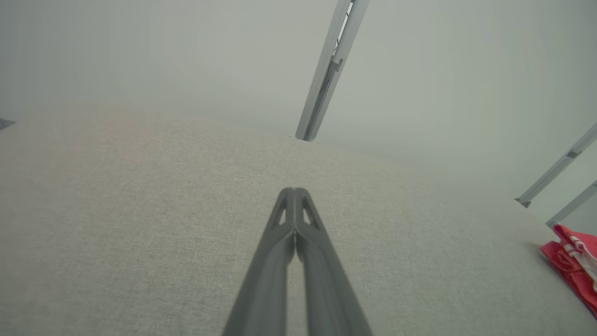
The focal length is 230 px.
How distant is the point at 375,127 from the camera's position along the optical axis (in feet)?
2.46

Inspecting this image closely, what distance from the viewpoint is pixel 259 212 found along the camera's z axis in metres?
0.26

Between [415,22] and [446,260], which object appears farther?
[415,22]

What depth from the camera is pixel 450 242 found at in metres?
0.31

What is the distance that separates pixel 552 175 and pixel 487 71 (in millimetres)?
570

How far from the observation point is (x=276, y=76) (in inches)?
25.36

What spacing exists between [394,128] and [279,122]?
14.87 inches

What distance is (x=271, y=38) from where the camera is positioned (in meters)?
0.59

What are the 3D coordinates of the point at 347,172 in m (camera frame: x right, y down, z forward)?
(0.086, 0.016, 0.395)

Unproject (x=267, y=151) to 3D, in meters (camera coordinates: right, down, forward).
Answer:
(-0.051, -0.018, 0.386)

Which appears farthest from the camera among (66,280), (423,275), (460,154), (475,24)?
(460,154)

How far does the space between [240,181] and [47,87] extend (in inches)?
30.95

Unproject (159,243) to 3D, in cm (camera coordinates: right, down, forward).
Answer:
(-12.1, 7.0, 19.9)

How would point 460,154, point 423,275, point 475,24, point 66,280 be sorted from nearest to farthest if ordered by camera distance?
point 66,280 → point 423,275 → point 475,24 → point 460,154

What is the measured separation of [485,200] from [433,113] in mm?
336

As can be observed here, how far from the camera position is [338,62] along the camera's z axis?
2.076 ft

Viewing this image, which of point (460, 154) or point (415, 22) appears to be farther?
point (460, 154)

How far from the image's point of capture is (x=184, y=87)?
25.76 inches

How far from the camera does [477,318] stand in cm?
22.8

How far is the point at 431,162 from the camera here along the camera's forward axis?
0.82 metres

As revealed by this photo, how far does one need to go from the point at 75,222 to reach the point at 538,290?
542mm

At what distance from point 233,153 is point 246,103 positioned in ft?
1.24
